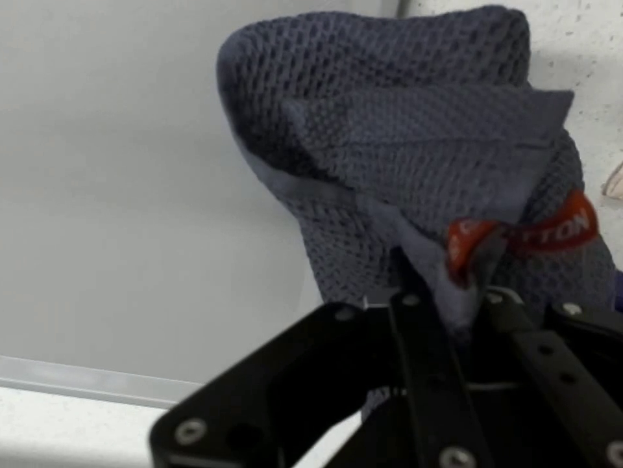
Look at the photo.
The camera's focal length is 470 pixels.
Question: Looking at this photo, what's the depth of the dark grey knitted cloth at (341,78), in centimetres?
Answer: around 15.6cm

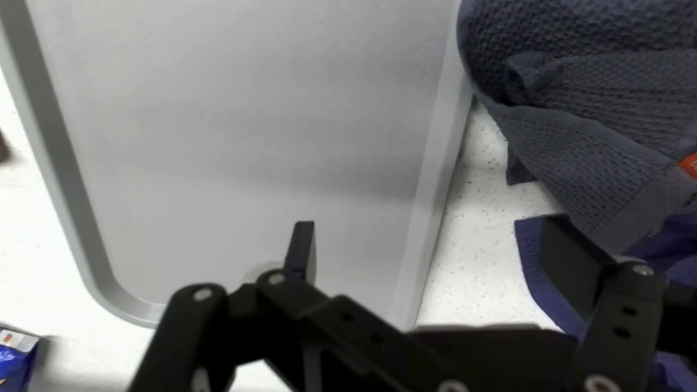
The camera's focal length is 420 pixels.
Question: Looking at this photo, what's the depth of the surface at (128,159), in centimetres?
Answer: around 32.2cm

